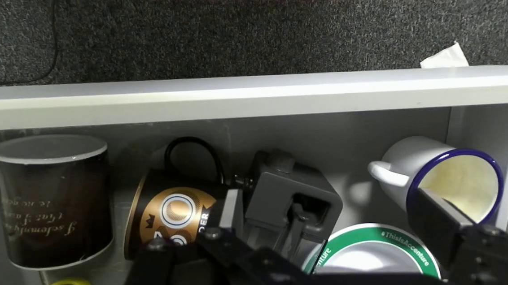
Q1. Using depth, how far is the black mug at pixel x=172, y=210 from the green-rimmed dish at pixel x=367, y=234? A rough figure will do. Don't use digits.
A1. Twenty-one centimetres

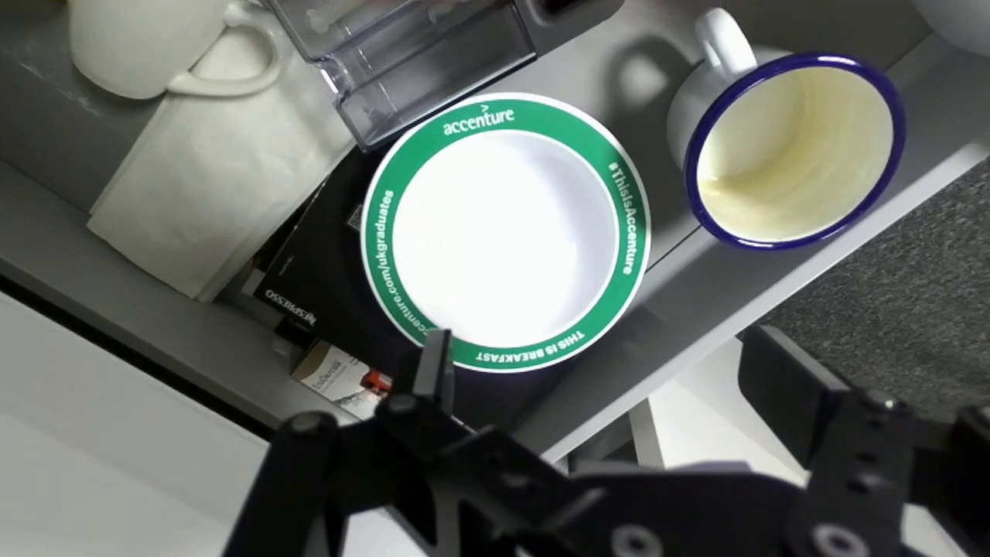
Q2. Using depth, how far is the green-rimmed white bowl at pixel x=503, y=240 from the white mug at pixel x=148, y=46? A rough figure will do. Don't use digits.
A2. Twenty-one centimetres

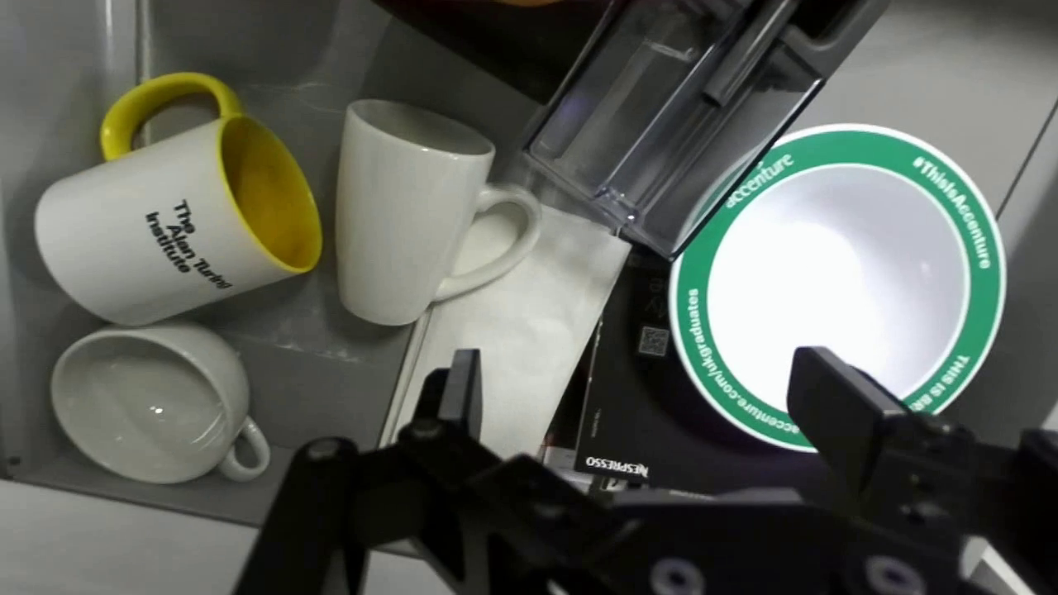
Q3. Using depth, how far is the black box at pixel x=615, y=422 from the round white cup at pixel x=153, y=401? A rough figure will do. Don't use digits.
A3. Twenty-eight centimetres

